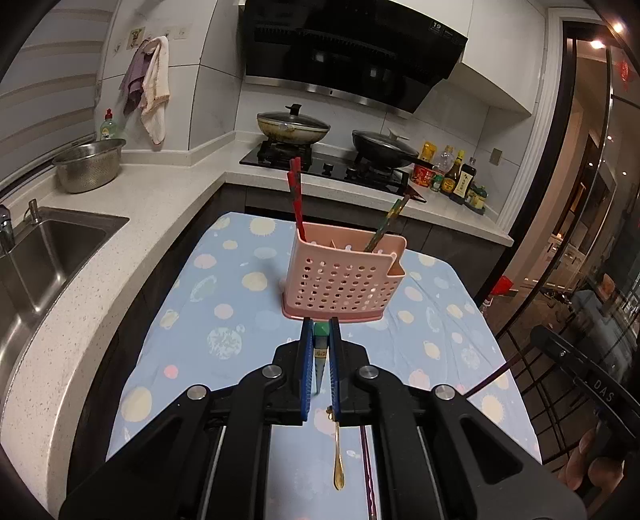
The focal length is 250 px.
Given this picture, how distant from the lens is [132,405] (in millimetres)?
194

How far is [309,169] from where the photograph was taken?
2.989ft

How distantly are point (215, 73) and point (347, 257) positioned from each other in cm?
85.5

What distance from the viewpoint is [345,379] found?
0.076 metres

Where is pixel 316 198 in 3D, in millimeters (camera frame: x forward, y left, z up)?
(811, 14, 205)

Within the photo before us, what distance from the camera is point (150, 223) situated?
0.403 m

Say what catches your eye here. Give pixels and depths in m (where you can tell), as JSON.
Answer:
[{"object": "pink caddy", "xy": [340, 280], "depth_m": 0.355}, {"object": "darker chopstick", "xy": [379, 236], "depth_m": 0.381}, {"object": "gold spoon", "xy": [338, 460], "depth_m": 0.219}, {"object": "green chopstick", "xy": [320, 352]}, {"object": "purple chopstick", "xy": [368, 472]}, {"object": "cloth-covered worktop", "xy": [224, 304], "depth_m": 0.372}]

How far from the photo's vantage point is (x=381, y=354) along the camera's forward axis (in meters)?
0.369

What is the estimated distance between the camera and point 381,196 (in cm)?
84.4

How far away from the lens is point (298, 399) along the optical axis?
0.221ft

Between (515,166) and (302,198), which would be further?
(515,166)

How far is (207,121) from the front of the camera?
753 millimetres

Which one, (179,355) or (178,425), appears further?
(179,355)

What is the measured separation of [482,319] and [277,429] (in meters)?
0.528

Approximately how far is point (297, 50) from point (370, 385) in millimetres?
1222

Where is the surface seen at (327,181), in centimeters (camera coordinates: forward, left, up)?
(83.2, -2.4, 27.2)

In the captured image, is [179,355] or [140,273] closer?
[179,355]

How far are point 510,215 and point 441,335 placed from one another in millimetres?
982
